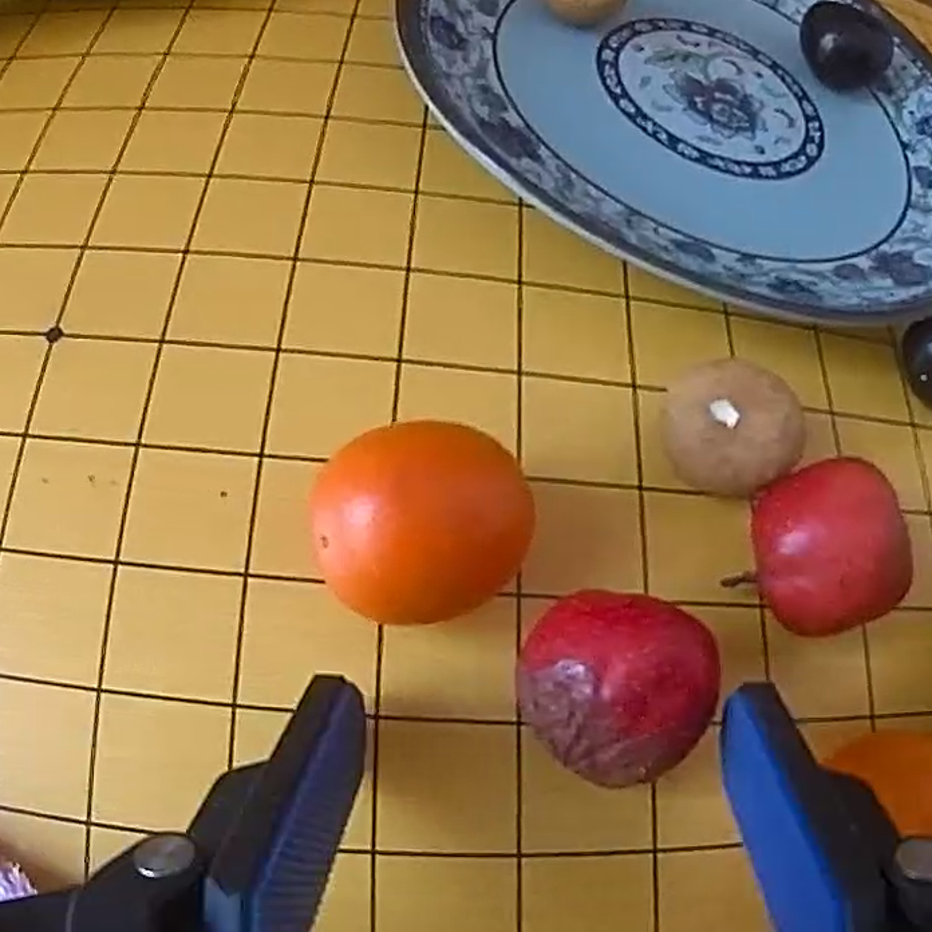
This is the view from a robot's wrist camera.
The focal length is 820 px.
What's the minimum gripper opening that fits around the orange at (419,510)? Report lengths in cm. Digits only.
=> 3.3
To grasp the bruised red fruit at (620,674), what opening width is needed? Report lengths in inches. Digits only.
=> 1.2
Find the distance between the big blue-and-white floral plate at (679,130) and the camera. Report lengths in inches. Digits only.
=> 7.6
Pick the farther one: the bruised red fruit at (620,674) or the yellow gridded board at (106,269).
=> yellow gridded board
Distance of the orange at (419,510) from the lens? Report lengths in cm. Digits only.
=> 11.4
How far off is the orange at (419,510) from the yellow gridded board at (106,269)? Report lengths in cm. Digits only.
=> 9.4
